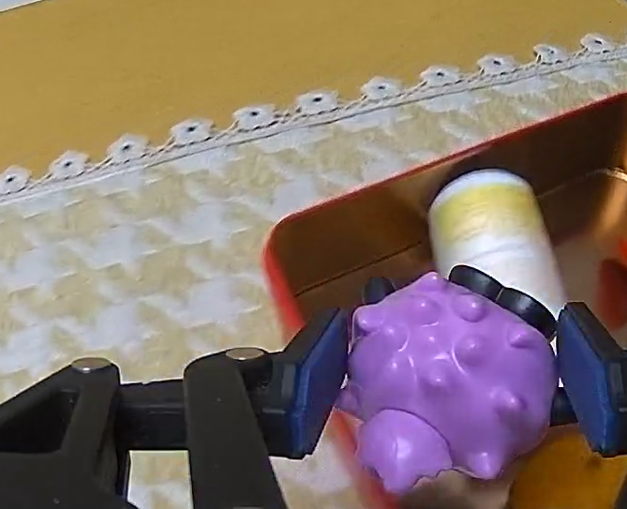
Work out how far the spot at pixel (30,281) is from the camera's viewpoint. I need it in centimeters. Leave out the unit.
32.2
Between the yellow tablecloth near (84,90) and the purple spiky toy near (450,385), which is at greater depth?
yellow tablecloth
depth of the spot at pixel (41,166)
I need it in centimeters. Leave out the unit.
36.4
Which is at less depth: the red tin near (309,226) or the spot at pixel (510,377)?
spot at pixel (510,377)
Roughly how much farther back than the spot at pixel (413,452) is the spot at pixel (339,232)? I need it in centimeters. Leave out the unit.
13.8
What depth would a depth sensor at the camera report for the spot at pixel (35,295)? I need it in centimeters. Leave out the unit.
31.7
